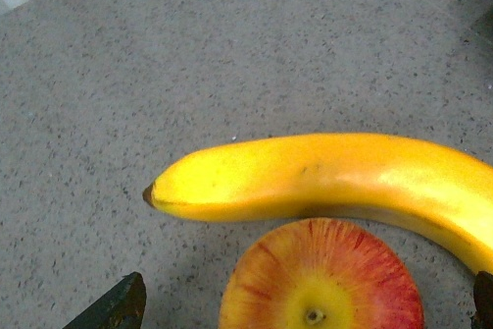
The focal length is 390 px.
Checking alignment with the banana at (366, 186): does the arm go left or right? right
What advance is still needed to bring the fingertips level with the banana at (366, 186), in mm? 62 mm
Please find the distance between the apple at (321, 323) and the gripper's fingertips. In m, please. 0.02 m
